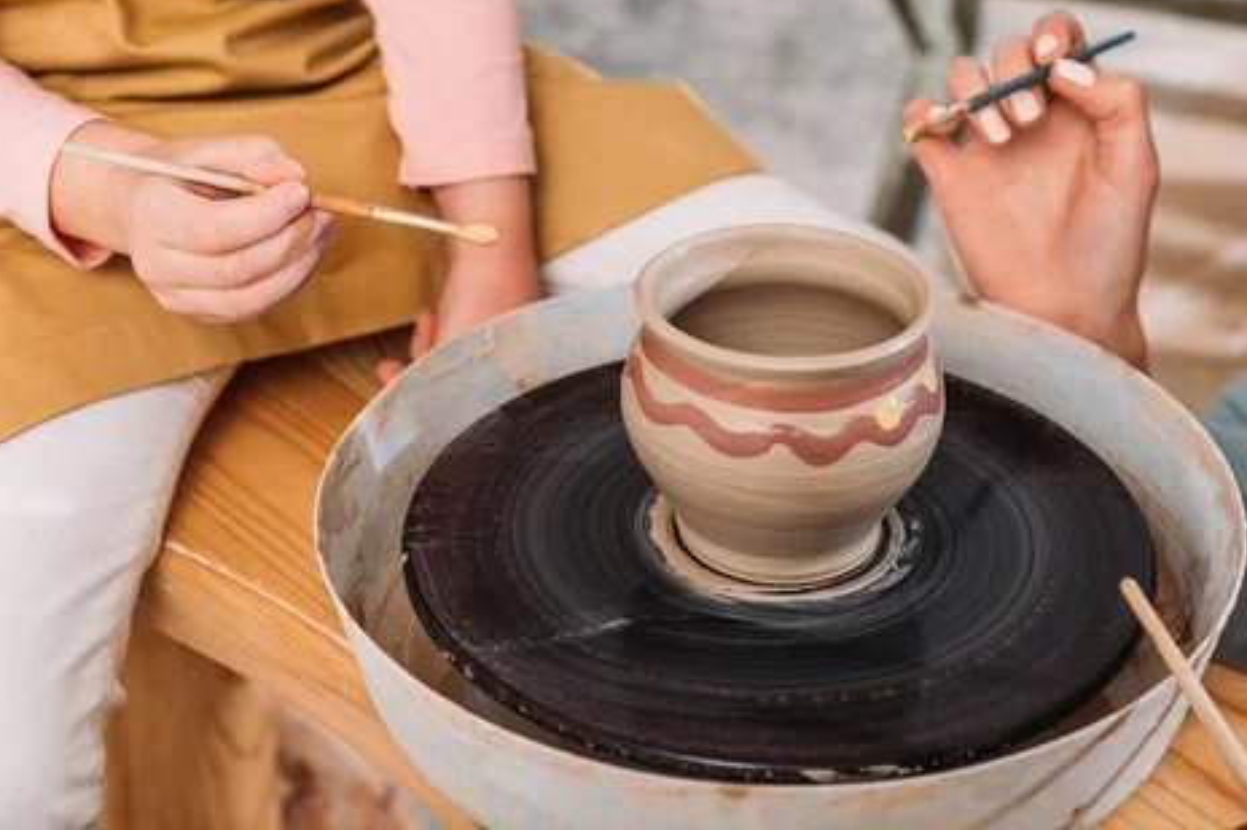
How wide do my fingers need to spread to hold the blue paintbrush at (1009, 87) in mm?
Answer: 6 millimetres
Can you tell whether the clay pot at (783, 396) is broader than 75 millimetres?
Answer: yes
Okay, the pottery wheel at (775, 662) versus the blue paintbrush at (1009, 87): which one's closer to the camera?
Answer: the pottery wheel
